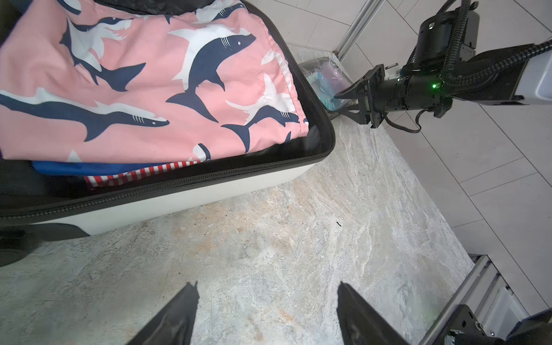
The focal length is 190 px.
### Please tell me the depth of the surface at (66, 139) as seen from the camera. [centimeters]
15

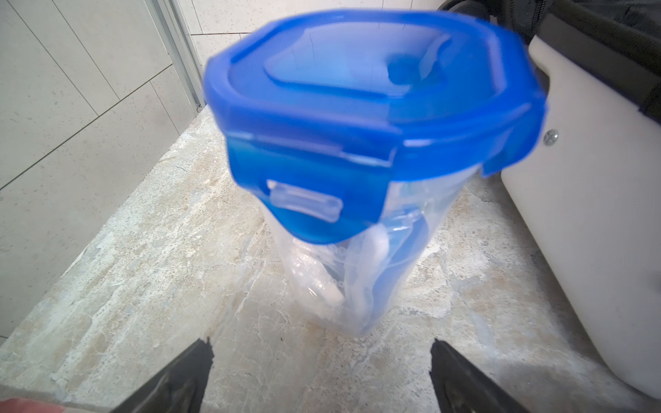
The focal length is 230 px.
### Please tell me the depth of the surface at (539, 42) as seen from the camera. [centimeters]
17

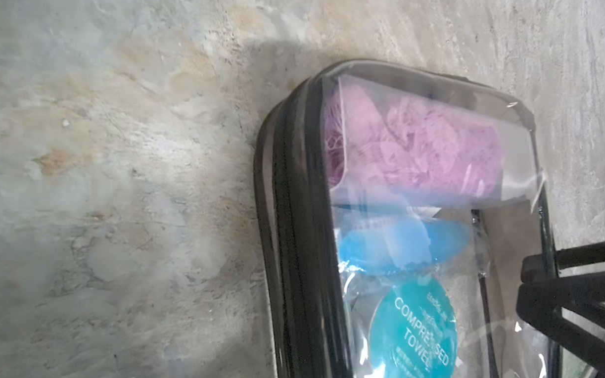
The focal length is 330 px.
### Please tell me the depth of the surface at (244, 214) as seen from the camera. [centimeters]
13

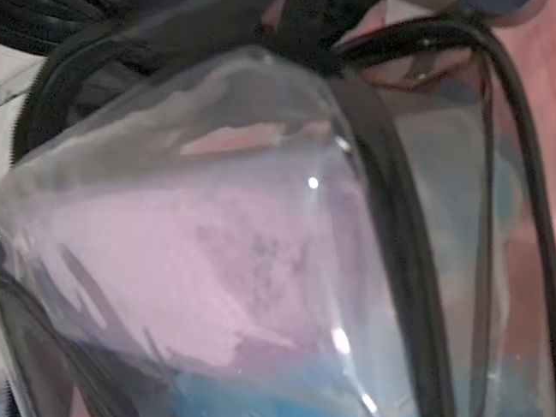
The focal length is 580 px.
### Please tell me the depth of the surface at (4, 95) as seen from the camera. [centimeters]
76

